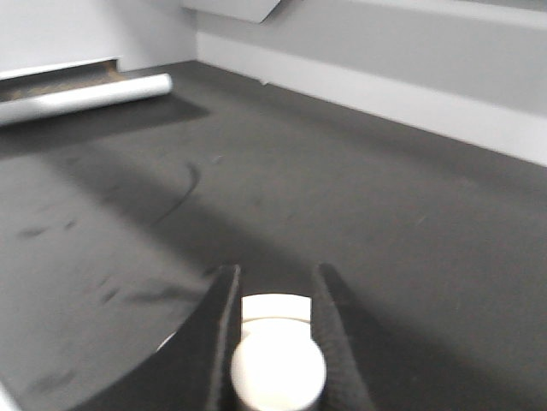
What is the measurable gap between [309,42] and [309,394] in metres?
0.891

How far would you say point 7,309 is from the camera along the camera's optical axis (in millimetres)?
357

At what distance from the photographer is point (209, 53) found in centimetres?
111.6

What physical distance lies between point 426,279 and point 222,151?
358 millimetres

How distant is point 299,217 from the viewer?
1.676 feet

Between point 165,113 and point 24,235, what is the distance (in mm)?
395

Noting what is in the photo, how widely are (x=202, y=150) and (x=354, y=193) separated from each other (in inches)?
9.66

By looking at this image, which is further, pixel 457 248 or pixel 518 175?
pixel 518 175

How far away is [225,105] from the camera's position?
847 millimetres

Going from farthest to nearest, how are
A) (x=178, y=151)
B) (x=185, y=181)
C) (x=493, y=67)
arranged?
(x=493, y=67) > (x=178, y=151) > (x=185, y=181)

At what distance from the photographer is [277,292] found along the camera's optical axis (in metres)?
0.397

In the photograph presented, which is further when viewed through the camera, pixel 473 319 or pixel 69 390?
pixel 473 319

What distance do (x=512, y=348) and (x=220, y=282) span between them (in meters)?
0.351

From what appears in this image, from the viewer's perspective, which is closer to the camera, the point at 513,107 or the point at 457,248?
the point at 457,248

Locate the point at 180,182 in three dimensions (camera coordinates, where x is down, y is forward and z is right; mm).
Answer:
(-11, 563, -123)

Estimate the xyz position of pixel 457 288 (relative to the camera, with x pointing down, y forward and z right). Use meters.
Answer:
(0.096, 0.422, 0.183)

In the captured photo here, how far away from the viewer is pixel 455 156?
2.308 feet

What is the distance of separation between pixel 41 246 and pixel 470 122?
684 millimetres

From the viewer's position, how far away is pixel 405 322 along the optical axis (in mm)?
378

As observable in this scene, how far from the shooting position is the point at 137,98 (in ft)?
2.699

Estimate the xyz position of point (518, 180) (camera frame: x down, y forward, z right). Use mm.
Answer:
(-16, 643, 370)

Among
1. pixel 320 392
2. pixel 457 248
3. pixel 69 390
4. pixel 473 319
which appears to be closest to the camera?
pixel 320 392

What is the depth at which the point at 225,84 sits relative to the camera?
97.6 centimetres
